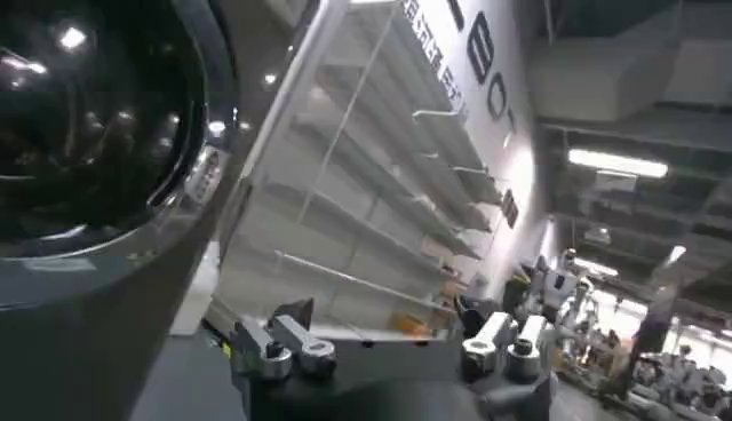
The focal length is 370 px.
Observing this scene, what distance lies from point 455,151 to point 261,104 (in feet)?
7.762

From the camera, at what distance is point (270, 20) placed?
671 millimetres

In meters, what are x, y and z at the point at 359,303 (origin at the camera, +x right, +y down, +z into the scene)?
(-0.067, 0.639, 2.722)

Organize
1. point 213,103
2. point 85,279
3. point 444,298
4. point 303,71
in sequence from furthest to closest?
1. point 444,298
2. point 303,71
3. point 213,103
4. point 85,279

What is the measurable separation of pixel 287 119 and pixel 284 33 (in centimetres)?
104.3

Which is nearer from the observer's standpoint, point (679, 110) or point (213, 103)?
point (213, 103)

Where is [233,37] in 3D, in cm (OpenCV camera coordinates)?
(-22.7, -30.0, 62.3)

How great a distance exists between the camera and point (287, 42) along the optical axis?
0.718m

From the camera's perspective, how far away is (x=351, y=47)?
1.821 meters

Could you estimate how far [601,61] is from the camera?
3.768 m

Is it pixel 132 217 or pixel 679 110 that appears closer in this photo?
pixel 132 217

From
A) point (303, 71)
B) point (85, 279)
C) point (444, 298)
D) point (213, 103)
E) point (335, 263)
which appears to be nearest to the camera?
point (85, 279)

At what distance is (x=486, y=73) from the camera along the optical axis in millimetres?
3430

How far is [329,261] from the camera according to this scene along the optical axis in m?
2.304

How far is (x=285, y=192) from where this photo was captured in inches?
72.05

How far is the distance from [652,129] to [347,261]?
413.6cm

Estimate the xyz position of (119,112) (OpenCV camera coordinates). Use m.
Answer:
(-0.390, -0.161, 0.577)

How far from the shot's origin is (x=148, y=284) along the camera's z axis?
0.649 m

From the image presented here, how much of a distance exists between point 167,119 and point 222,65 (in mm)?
125

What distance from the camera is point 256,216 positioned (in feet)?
5.717

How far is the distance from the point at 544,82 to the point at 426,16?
8.338 feet

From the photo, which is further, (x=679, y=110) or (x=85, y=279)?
(x=679, y=110)

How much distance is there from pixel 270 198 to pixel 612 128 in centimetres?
458.2
